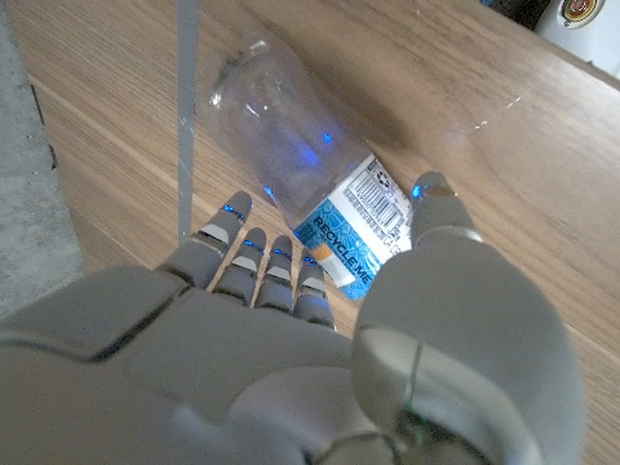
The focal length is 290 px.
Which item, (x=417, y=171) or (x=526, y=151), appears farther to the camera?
(x=417, y=171)

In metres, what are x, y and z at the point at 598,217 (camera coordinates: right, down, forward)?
(0.151, -0.007, 0.139)

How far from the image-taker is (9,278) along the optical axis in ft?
1.457

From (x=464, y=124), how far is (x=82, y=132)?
15.20 inches

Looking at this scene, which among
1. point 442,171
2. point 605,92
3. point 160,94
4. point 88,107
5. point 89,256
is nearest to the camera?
point 605,92

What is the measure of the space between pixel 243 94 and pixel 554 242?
0.193 metres

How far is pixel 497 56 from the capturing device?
13.2cm

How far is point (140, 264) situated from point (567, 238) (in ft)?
1.562

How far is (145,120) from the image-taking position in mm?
277

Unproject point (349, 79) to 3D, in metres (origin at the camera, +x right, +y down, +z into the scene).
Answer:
(0.024, -0.084, 0.171)

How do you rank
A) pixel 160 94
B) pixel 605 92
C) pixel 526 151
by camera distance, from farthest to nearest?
pixel 160 94 → pixel 526 151 → pixel 605 92

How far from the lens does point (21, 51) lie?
32.1cm

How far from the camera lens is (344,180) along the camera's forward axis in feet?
0.476

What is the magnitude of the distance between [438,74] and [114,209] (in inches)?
15.82

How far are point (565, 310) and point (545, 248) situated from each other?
0.146 feet

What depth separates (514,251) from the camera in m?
0.167

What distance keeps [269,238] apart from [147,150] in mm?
148

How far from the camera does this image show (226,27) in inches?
7.68

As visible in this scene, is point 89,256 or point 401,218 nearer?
point 401,218

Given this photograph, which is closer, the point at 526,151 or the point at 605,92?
the point at 605,92

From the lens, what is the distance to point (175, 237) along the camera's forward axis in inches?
13.73

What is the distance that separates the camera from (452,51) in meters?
0.140

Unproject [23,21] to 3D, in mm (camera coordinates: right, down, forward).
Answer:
(-270, -185, 296)
